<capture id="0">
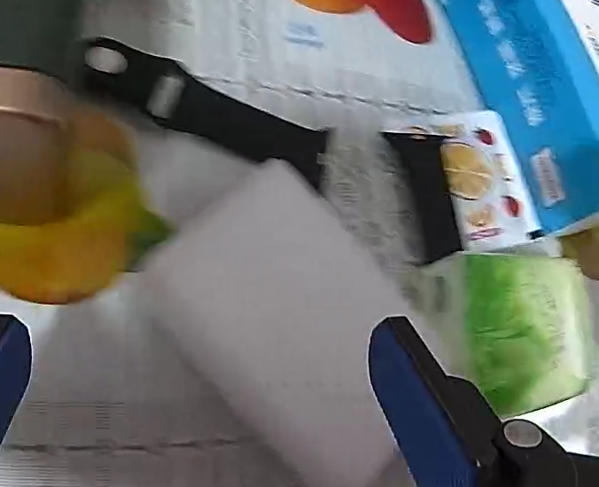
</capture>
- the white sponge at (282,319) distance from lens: 13.4 centimetres.
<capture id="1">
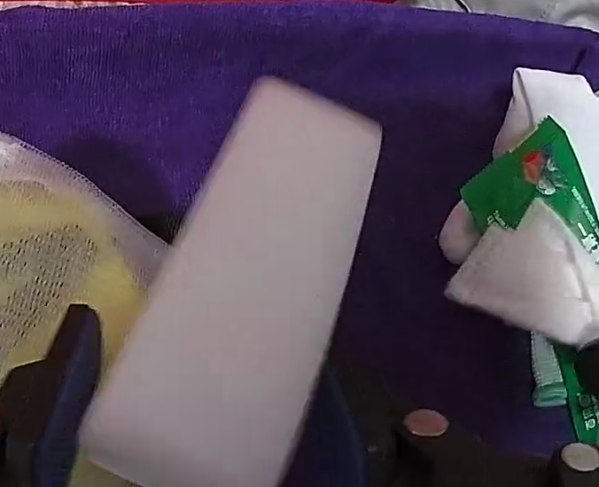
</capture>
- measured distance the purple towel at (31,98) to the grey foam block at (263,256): 12.2 centimetres.
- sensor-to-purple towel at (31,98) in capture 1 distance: 16.0 centimetres.
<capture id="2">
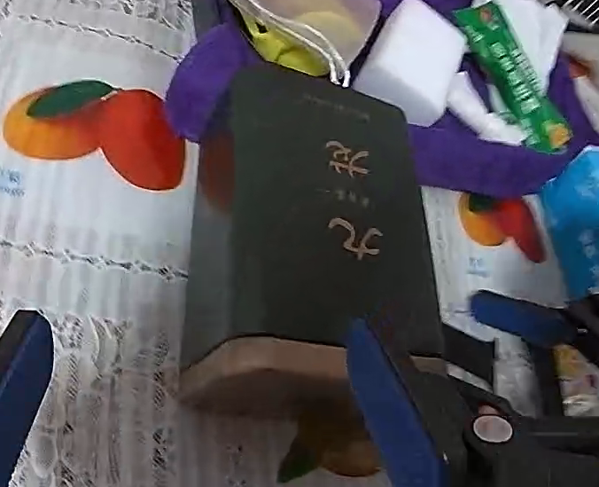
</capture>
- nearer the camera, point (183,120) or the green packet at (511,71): Point (183,120).
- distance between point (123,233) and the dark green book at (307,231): 8.1 centimetres.
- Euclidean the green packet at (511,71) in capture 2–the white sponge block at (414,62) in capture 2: 12.8 centimetres.
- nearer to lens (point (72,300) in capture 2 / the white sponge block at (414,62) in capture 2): Point (72,300) in capture 2.
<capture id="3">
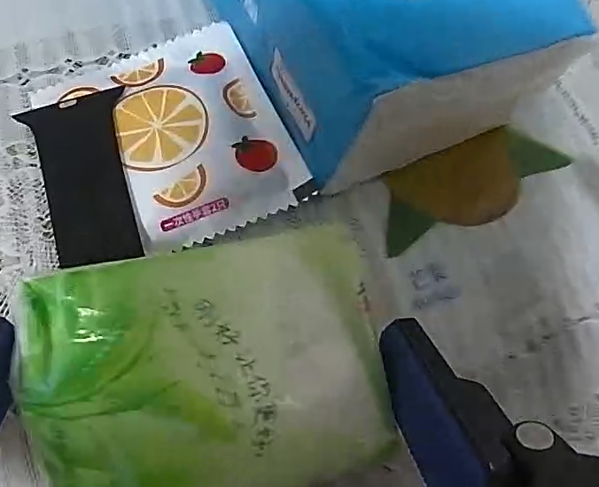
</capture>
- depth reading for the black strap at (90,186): 13.3 centimetres.
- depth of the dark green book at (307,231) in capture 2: 17.2 centimetres.
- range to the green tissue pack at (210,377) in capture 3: 9.8 centimetres.
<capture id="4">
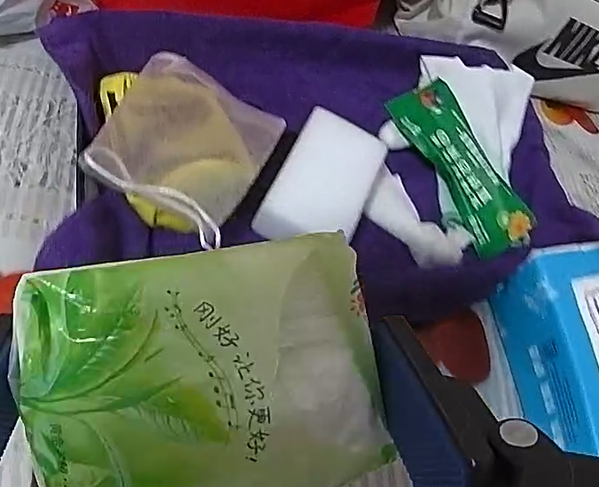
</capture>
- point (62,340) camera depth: 9.2 centimetres.
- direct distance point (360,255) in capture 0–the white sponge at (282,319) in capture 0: 3.0 centimetres.
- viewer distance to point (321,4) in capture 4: 39.7 centimetres.
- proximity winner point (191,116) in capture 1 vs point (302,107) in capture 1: Point (302,107) in capture 1.
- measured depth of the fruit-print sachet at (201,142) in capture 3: 14.3 centimetres.
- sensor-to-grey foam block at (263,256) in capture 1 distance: 8.5 centimetres.
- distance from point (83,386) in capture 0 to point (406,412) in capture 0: 8.5 centimetres.
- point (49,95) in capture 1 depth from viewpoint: 16.3 centimetres.
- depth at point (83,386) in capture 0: 13.5 centimetres.
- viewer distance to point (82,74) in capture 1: 16.5 centimetres.
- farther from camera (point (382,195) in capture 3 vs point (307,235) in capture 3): Point (382,195) in capture 3.
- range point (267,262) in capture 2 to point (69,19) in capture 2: 17.9 centimetres.
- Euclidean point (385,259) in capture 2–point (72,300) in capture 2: 11.3 centimetres.
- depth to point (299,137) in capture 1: 9.7 centimetres.
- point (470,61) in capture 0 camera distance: 24.8 centimetres.
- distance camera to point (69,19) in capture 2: 24.3 centimetres.
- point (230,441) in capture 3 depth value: 9.5 centimetres.
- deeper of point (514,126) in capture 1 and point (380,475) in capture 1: Point (514,126) in capture 1.
